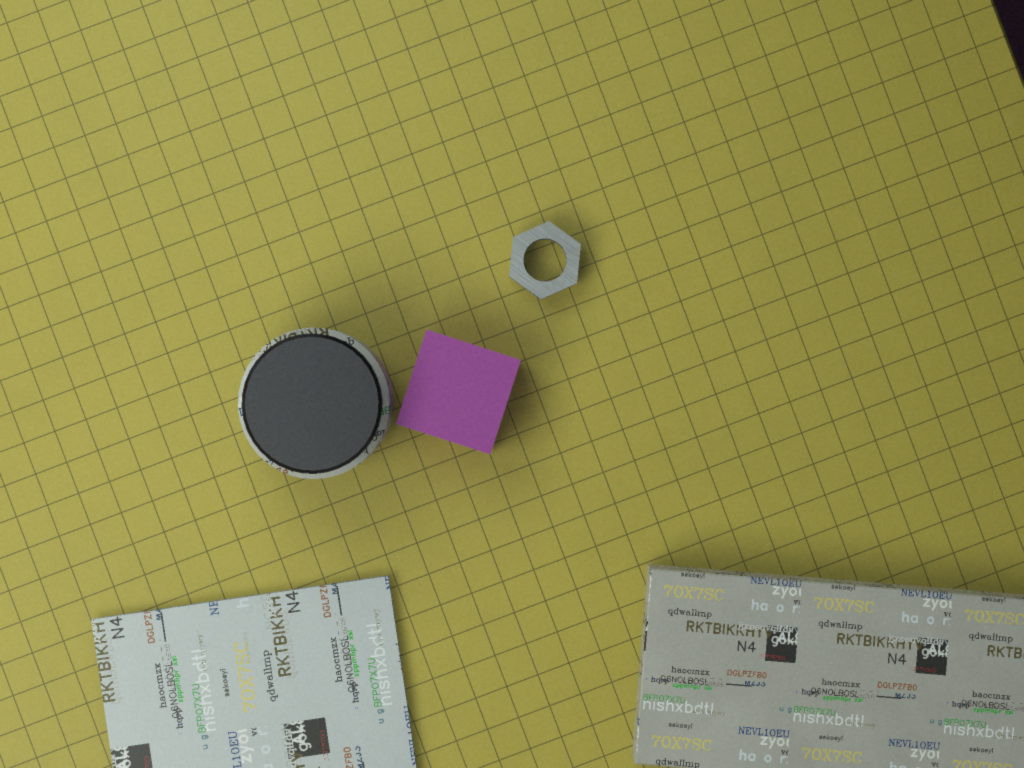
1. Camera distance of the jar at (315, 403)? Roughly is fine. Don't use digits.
One hundred ninety-three centimetres
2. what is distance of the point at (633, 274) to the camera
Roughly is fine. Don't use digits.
Two hundred three centimetres
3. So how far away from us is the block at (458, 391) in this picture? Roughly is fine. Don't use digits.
One hundred ninety-seven centimetres
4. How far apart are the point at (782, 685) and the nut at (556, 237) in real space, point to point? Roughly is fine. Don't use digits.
Twenty-eight centimetres
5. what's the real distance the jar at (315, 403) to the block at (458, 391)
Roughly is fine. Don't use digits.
Nine centimetres
